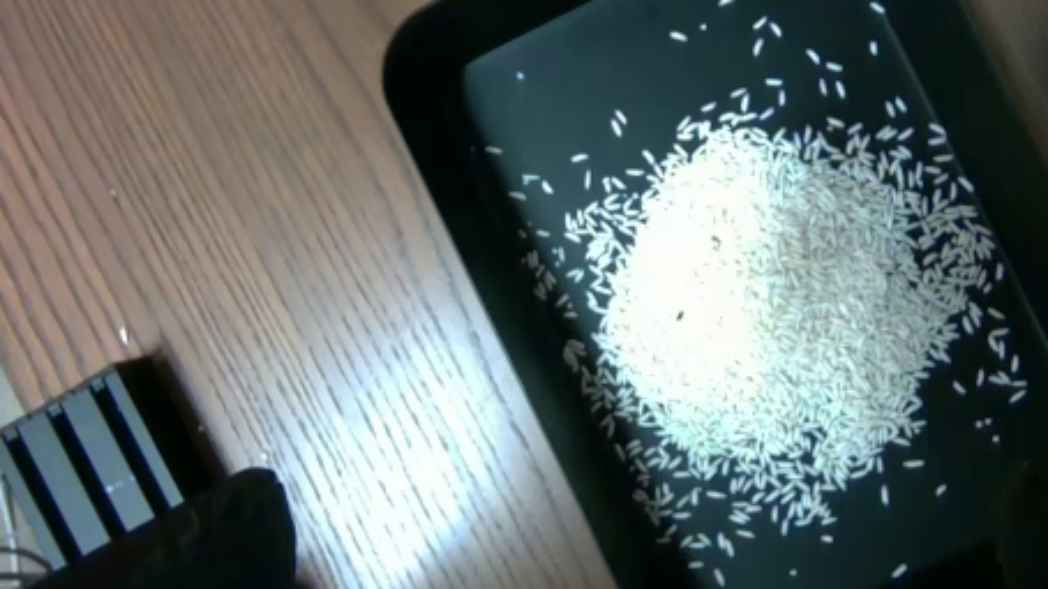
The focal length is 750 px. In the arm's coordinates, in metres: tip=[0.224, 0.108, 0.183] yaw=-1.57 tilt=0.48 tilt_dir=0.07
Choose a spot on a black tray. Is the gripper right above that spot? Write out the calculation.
Black tray: pixel (536, 51)
Where the gripper would land: (653, 341)
Gap right in the picture ≈ -0.046 m
Gap up in the picture ≈ 0.110 m
Picture right, in the arm's axes = (cos(yaw), sin(yaw)) = (cos(-1.57), sin(-1.57)) = (0.001, -1.000)
Picture up, in the arm's axes = (-sin(yaw), cos(yaw)) = (1.000, 0.001)
Move = gap right × picture right + gap up × picture up = -0.046 × (0.001, -1.000) + 0.110 × (1.000, 0.001) = (0.110, 0.046) m
New position = tip + move = (0.224, 0.108) + (0.110, 0.046) = (0.334, 0.154) m
Distance to move = √(0.110² + 0.046²) = 0.119 m
Lined up (within 0.02 m)? 0.119 ≥ 0.02, so no
